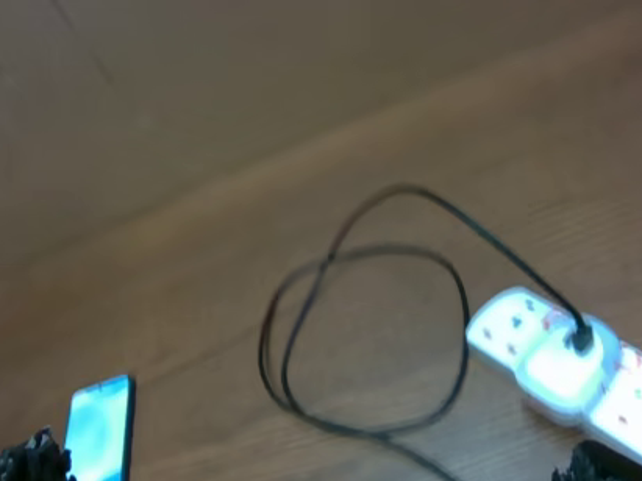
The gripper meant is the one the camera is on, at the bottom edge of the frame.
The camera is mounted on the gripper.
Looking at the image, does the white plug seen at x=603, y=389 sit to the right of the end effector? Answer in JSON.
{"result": true}
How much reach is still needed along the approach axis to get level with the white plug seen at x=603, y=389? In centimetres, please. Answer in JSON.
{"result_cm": 20.8}
